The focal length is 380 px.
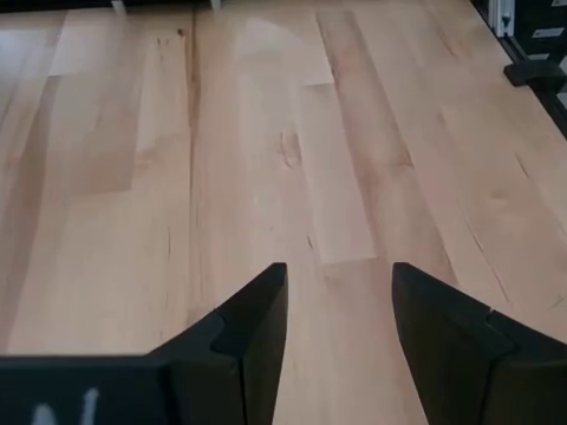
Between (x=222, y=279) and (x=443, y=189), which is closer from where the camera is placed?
(x=222, y=279)

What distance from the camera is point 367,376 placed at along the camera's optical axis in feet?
0.752

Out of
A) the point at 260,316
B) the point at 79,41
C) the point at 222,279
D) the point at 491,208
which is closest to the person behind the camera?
the point at 260,316

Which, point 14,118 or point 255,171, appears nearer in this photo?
point 255,171

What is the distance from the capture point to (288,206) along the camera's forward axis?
298 mm

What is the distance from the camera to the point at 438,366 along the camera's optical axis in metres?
0.076

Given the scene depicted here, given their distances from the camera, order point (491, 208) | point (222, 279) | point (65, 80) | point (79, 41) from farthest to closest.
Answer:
point (79, 41)
point (65, 80)
point (491, 208)
point (222, 279)

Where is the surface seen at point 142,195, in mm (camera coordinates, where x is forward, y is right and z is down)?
(307, -110, -13)

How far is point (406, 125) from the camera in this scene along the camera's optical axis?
34.2 centimetres

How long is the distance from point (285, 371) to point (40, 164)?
260 mm

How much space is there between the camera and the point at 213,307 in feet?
0.841

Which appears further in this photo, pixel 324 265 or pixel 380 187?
pixel 380 187

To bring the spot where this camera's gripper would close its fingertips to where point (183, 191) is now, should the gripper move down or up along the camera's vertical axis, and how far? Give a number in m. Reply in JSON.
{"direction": "up", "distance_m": 0.036}

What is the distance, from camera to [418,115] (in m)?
0.349

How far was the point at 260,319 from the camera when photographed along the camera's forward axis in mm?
71

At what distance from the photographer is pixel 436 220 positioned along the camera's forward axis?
0.942ft

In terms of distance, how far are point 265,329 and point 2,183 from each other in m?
0.331

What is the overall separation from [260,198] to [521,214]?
0.206m

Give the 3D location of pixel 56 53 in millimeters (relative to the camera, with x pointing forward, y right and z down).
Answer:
(406, -233, -163)

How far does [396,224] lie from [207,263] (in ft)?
0.467

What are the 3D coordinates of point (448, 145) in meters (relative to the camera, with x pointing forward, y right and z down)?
(0.328, 0.145, -0.059)

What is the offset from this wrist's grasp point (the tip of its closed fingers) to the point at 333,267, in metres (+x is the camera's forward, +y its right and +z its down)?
(0.160, 0.019, 0.019)

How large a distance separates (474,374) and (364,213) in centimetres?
23.4

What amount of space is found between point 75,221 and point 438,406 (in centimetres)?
29.1

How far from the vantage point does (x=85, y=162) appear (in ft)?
1.073

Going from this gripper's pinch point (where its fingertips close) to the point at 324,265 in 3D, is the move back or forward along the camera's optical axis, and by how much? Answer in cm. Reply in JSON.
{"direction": "forward", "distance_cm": 16.2}

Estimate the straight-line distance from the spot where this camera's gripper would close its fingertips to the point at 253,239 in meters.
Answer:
0.179
